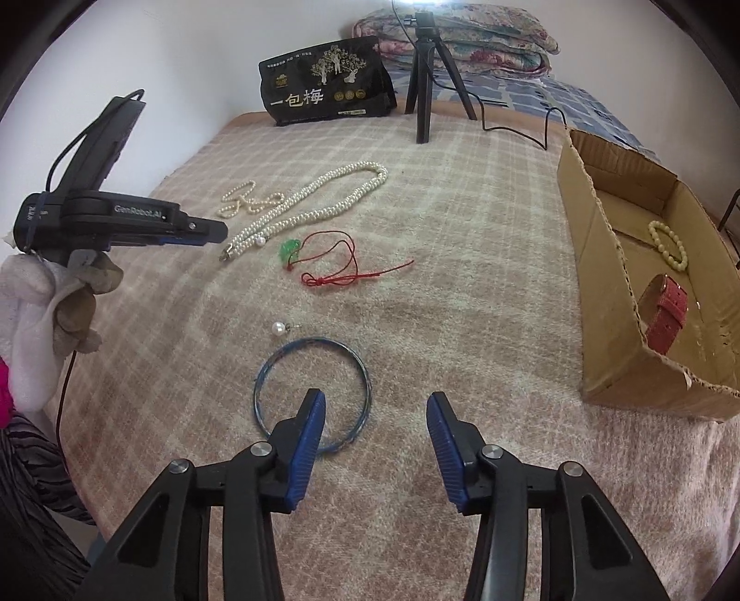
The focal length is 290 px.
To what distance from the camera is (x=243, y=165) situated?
339mm

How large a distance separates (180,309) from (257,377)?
113 millimetres

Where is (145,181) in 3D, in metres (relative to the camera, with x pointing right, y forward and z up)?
(-0.441, 0.375, 0.272)

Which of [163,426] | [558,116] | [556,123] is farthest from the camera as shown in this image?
[558,116]

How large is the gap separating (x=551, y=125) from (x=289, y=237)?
18.20 inches

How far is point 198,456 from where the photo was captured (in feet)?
0.45

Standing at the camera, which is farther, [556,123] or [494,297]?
[556,123]

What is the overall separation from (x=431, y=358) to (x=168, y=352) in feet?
0.65

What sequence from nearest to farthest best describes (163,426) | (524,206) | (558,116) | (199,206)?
(163,426) < (524,206) < (199,206) < (558,116)

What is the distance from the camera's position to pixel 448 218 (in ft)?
0.69

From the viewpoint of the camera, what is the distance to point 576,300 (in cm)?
15.6

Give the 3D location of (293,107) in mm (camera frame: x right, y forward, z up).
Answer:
(-137, 386, 378)

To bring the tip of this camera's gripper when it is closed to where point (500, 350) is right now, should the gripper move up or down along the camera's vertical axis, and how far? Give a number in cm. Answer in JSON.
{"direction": "up", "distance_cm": 2.0}

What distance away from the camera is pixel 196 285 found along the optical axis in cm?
21.5

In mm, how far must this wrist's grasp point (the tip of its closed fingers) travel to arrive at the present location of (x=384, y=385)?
20

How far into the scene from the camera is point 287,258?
21.0 cm

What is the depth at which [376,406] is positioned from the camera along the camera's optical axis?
5.65 inches

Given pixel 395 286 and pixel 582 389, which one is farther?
pixel 395 286

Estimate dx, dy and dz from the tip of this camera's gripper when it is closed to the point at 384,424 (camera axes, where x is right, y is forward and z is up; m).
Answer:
(0.005, 0.009, -0.016)

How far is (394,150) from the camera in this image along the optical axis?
291 millimetres

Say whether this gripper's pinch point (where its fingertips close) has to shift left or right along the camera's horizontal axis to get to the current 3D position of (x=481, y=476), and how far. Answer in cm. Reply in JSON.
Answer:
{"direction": "right", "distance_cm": 3.0}

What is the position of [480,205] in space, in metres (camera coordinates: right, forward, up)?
(0.092, 0.215, 0.098)

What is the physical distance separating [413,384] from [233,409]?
0.11 metres

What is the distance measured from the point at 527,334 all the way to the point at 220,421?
19.1 centimetres

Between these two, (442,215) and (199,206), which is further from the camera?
(199,206)

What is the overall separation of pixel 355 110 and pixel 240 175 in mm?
217

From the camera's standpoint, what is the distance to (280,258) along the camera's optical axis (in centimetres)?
21.3
